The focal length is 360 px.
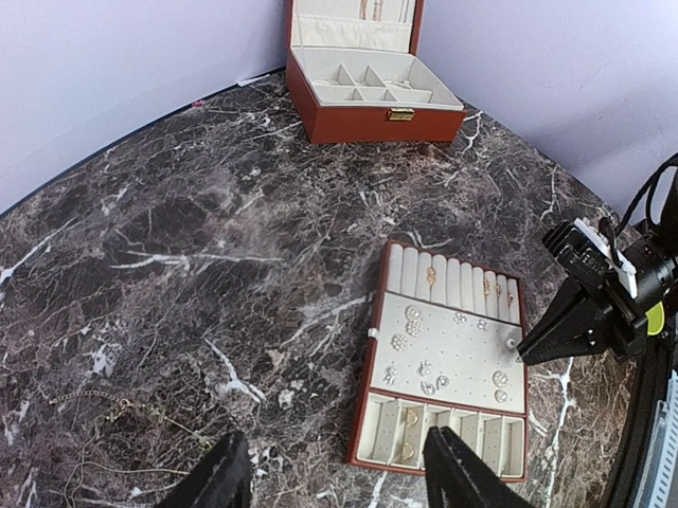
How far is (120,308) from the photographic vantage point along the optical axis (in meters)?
0.287

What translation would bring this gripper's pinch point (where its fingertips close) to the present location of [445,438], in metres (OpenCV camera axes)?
(0.027, -0.007, -0.011)

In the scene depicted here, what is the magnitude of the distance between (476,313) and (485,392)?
0.251 feet

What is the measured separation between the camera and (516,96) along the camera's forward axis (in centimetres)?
61.7

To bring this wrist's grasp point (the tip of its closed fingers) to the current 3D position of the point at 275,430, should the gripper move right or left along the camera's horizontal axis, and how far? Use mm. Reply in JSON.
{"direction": "left", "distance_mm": 44}

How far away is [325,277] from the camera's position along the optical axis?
1.130 ft

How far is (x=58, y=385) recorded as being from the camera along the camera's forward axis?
0.234 meters

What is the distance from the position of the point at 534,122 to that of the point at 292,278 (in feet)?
1.986

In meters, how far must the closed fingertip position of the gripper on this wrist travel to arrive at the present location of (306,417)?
0.190

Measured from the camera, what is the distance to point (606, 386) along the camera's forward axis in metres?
0.320

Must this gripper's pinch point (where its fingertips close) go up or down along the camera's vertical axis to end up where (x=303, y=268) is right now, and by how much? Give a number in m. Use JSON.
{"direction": "up", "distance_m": 0.042}

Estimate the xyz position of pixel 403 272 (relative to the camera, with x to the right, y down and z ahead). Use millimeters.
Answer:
(69, 16, 339)

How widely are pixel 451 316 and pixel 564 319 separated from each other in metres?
0.103

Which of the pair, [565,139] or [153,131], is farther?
[565,139]

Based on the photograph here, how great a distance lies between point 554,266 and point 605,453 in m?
0.244

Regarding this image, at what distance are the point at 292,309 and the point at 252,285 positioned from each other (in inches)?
1.72

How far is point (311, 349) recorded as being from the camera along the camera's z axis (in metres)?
0.301

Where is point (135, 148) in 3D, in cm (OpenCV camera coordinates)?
(-24.8, -13.6, 40.4)

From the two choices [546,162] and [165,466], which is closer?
[165,466]

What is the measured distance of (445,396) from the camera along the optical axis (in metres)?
0.271

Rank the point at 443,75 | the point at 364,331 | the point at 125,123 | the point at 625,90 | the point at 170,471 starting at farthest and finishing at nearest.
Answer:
the point at 443,75, the point at 625,90, the point at 125,123, the point at 364,331, the point at 170,471

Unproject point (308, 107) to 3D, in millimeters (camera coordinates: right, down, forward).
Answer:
(-28, -192, 445)

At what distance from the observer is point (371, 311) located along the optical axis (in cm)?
33.2

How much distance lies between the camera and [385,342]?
290 millimetres

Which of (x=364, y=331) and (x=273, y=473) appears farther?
(x=364, y=331)

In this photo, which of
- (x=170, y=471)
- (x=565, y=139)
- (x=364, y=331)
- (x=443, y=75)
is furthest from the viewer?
(x=443, y=75)

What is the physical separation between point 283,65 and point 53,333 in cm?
56.9
